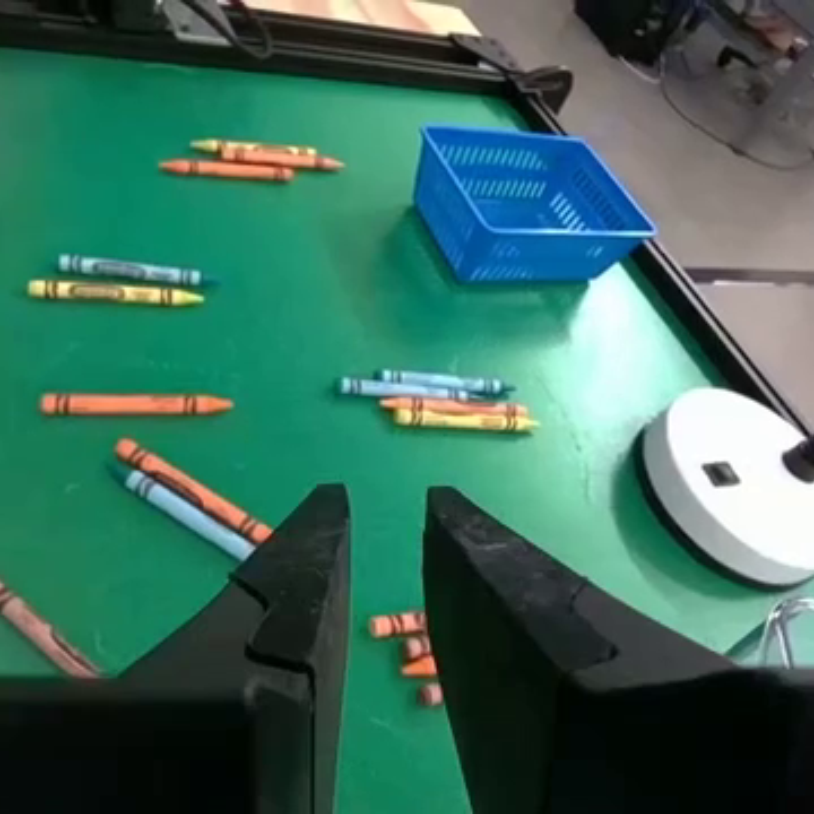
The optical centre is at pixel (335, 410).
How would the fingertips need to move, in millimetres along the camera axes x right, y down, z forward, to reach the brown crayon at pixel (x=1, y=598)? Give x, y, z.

(-138, 59, 176)

